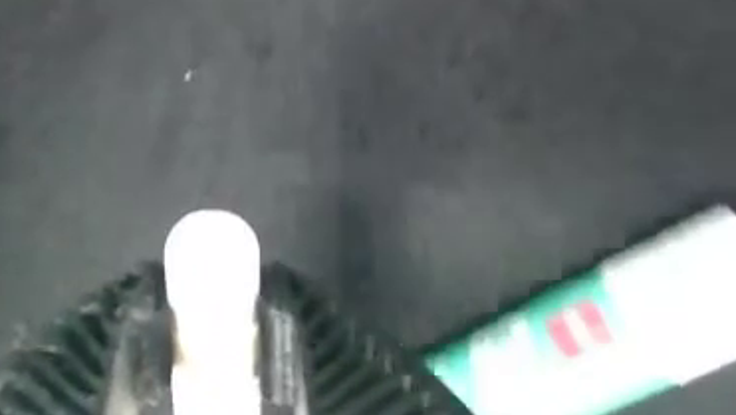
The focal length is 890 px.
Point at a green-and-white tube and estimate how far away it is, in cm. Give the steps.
Location: (613, 330)
Endpoints: (584, 273), (646, 395)
Span in the image = sqrt((646 - 584)^2 + (395 - 273)^2) = 137 px
True span: about 2.1 cm
Distance = focal length * true span / span in the image = 890 * 2.1 / 137 = 13.6 cm
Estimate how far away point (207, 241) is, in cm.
12.1
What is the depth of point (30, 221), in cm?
15.5
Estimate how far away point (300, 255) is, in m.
0.155
